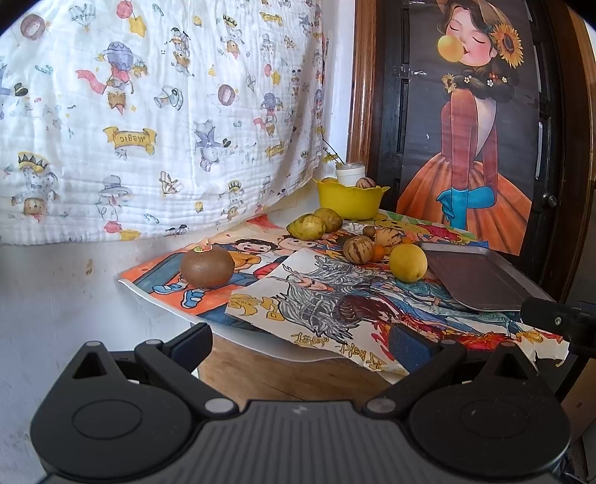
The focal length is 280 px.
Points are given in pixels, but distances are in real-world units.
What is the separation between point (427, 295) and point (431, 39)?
1098 mm

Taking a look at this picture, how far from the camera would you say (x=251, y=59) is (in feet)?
1.217

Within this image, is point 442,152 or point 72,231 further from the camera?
point 442,152

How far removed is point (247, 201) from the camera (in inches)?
18.77

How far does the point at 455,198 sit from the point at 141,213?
1060mm

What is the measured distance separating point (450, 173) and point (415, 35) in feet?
2.009

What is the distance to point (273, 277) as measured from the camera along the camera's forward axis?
353 millimetres

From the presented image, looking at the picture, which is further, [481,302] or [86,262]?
[481,302]

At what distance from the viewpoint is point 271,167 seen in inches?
20.00

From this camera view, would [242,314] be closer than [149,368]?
No

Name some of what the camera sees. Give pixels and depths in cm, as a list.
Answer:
- brown kiwi [206,267]: 29.1 cm
- cartoon-print white cloth [149,111]: 25.4 cm
- yellow bowl [351,202]: 69.7 cm
- grey metal tray [479,279]: 40.1 cm
- big yellow lemon [408,261]: 36.5 cm
- white jar [351,172]: 69.5 cm

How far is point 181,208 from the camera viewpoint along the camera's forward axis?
339mm

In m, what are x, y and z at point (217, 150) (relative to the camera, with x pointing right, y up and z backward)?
(-0.121, 0.158, -0.371)

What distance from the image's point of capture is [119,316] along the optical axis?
0.303 metres

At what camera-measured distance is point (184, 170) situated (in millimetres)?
328

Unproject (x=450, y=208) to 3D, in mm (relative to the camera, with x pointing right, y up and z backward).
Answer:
(600, 198, -971)

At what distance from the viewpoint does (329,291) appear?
331 millimetres

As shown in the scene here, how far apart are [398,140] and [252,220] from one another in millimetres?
742
